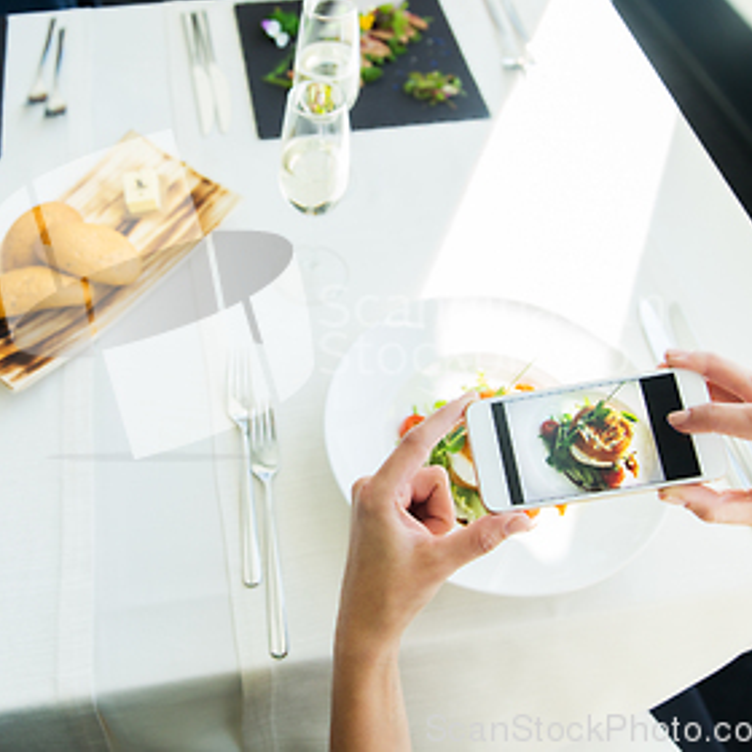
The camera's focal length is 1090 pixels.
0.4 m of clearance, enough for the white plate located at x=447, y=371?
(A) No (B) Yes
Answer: B
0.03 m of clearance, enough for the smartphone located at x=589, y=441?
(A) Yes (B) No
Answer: B
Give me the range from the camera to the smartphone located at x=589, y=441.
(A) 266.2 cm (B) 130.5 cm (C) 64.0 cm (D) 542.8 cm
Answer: C
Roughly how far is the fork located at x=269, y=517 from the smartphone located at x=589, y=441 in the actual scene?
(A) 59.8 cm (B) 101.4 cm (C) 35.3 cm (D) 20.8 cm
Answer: D
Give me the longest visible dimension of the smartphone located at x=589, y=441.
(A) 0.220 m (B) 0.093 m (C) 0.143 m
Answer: C
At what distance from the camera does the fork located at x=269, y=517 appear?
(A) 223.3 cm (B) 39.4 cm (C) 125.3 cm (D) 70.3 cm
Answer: D
